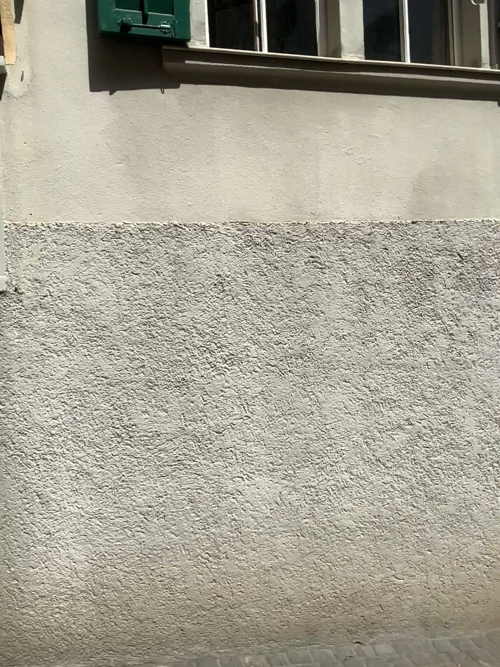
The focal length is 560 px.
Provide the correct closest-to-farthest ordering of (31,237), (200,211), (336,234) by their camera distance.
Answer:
(31,237) → (200,211) → (336,234)

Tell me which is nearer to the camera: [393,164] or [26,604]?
[26,604]

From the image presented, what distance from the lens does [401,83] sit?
2680 mm

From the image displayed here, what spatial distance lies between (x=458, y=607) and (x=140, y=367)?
6.73ft

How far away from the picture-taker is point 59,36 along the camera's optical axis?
7.50ft

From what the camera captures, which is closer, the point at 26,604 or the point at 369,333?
the point at 26,604

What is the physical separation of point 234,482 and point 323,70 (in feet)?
6.38

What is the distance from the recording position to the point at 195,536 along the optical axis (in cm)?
250

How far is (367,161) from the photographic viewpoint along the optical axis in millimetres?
2674

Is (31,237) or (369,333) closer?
(31,237)

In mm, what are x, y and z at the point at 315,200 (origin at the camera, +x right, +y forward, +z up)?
(300, 2607, 613)

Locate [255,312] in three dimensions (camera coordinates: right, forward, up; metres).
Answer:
(0.02, 2.55, 0.09)

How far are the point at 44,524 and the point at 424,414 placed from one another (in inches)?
72.4

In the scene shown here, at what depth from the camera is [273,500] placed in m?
2.59

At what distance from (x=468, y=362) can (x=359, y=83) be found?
4.84 ft

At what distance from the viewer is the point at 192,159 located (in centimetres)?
246

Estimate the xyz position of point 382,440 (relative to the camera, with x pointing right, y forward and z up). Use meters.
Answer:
(0.65, 2.74, -0.53)

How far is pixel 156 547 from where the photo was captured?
245 cm

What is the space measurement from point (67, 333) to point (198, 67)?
4.22ft

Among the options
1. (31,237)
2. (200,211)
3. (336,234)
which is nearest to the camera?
(31,237)

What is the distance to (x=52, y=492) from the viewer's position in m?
2.33

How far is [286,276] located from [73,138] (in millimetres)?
1093

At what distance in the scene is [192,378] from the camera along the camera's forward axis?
2479mm
